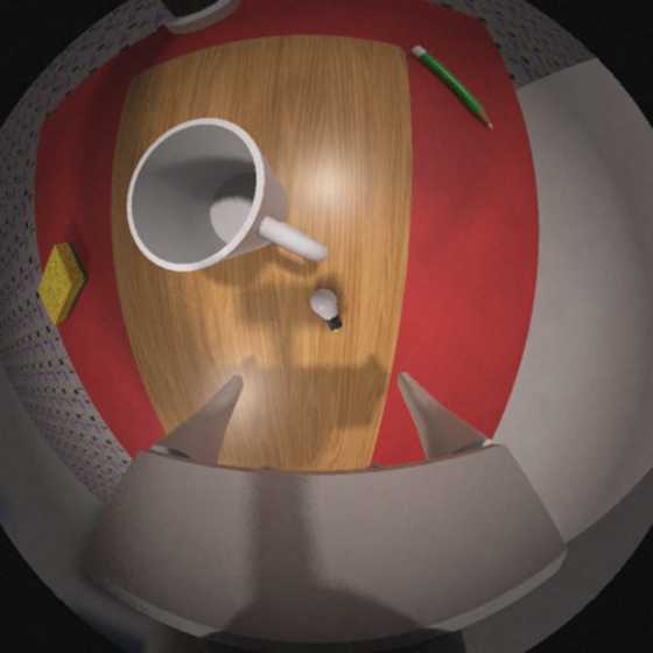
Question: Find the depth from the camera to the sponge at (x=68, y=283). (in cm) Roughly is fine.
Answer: 14 centimeters

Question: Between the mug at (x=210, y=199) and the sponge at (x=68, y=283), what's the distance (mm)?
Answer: 195 millimeters

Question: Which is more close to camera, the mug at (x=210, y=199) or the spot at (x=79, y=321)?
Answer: The mug at (x=210, y=199)

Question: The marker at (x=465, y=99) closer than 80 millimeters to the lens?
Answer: No

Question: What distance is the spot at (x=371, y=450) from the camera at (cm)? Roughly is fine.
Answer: 28 centimeters

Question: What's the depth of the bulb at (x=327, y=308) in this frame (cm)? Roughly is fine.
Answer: 18 centimeters

